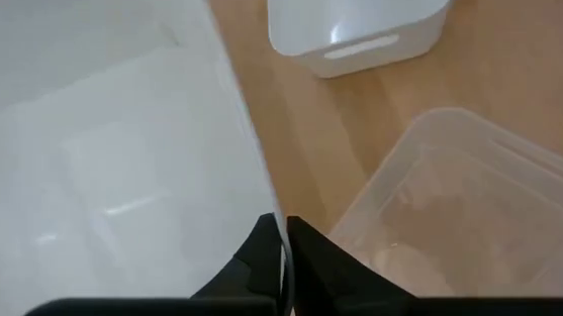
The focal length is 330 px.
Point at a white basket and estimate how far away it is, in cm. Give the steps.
Pixel: (383, 38)
Edge pixels: (270, 35), (439, 35)
Span in the image = 439 − 270 = 169 px
Physical span ≈ 13.9 cm
Distance from the camera = focal length × physical span / span in the image = 330 × 13.9 / 169 = 27.1 cm
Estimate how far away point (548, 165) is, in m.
0.247
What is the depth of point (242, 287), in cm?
6.2
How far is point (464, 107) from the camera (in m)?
0.276
